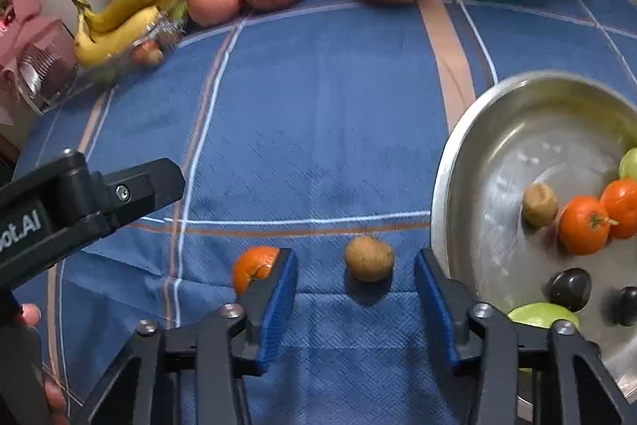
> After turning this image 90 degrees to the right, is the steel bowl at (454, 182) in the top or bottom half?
Bottom
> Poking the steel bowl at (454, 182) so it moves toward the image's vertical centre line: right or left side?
Right
